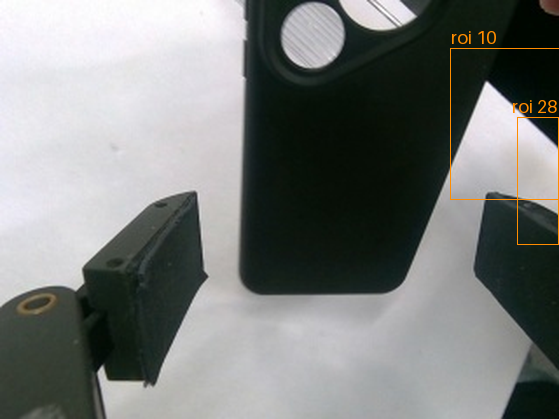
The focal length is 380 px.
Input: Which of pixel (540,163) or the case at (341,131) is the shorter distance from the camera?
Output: The case at (341,131)
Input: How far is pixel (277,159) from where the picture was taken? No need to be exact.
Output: 5 inches
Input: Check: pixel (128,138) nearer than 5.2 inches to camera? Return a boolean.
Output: False
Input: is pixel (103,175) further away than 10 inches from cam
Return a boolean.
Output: False
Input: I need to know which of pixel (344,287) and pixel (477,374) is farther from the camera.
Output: Pixel (477,374)
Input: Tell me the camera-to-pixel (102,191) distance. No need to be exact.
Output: 8 inches
